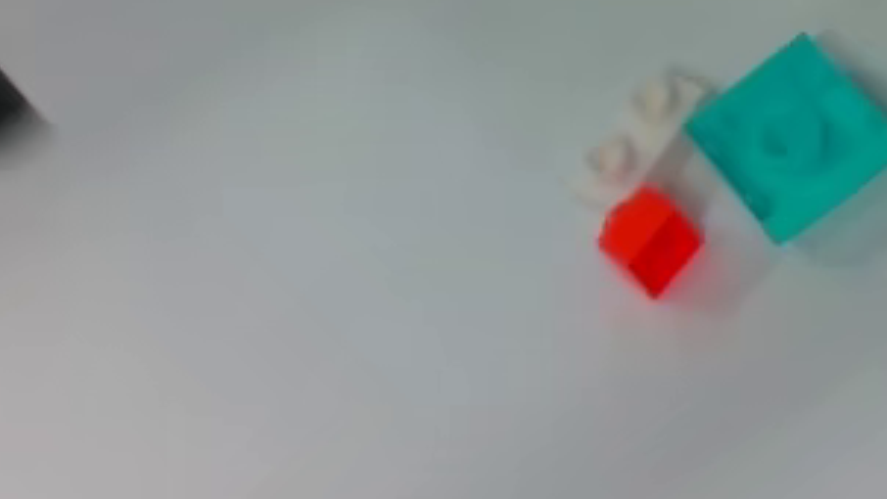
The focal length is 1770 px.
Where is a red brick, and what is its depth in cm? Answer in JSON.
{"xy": [650, 242], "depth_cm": 34.0}
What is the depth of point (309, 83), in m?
0.421
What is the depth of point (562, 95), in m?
0.389
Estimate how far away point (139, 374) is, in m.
0.391
